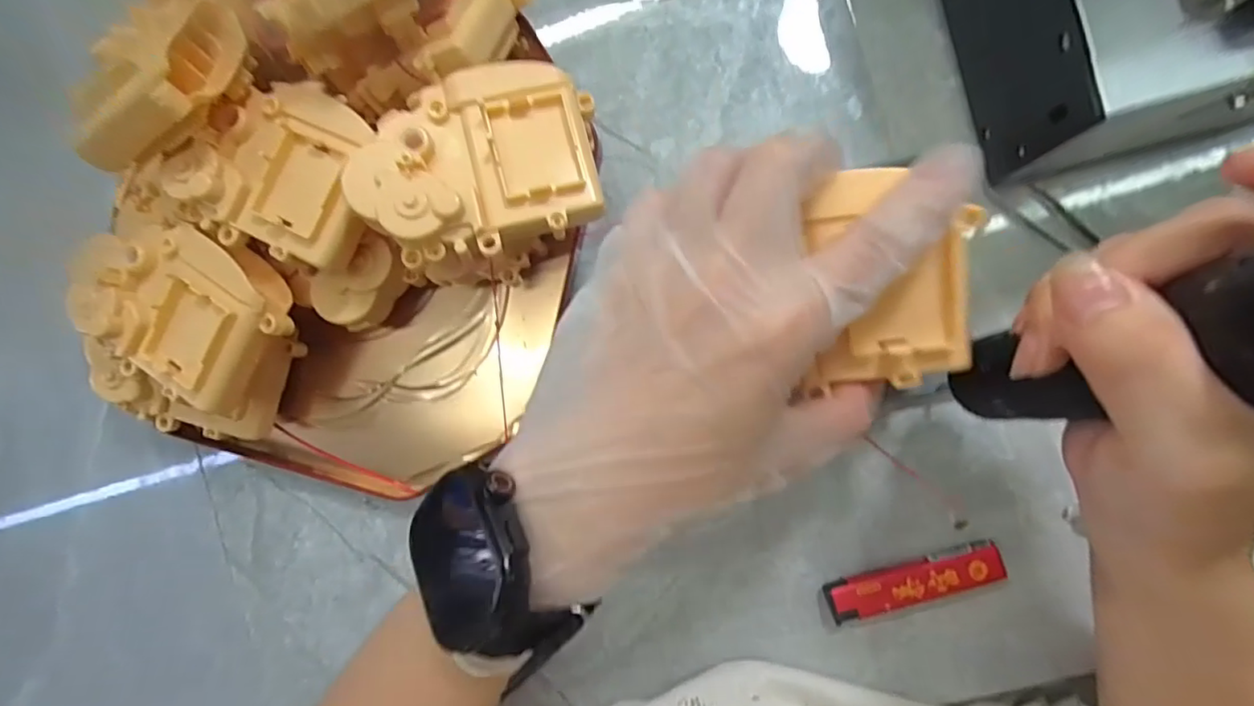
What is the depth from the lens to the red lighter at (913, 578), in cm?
26.6
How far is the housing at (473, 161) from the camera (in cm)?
24.0
